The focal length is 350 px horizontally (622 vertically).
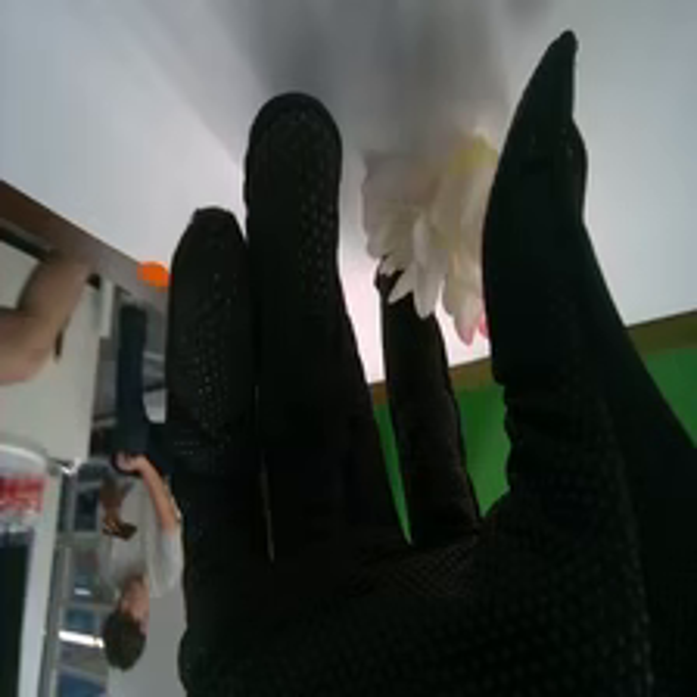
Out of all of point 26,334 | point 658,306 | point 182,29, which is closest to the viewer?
point 182,29

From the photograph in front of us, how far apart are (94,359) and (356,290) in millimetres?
2084

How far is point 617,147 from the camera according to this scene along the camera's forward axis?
134 mm

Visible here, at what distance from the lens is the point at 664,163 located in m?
0.140

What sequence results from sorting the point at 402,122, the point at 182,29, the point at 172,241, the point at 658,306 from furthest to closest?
1. the point at 658,306
2. the point at 172,241
3. the point at 402,122
4. the point at 182,29

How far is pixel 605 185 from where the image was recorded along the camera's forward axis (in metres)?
0.148

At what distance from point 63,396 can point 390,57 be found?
2.148m

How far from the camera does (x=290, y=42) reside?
0.105m

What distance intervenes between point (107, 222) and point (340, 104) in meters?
0.113

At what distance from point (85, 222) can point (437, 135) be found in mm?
153

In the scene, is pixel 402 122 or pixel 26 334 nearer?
pixel 402 122

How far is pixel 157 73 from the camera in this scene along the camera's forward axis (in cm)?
10.9

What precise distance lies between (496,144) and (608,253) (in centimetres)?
9.9

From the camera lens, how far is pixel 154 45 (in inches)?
4.08

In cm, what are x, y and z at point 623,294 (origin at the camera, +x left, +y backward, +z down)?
(-16.9, -21.7, -1.8)

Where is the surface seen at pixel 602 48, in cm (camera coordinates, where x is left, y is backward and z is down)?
(-7.6, -10.7, -5.1)

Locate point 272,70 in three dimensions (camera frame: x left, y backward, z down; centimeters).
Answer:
(2.5, -11.1, -4.9)

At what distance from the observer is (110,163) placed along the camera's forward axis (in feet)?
0.437

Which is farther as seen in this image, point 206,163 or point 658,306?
point 658,306

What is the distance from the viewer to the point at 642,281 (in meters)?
0.205

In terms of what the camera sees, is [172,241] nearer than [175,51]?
No

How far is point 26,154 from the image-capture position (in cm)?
12.8
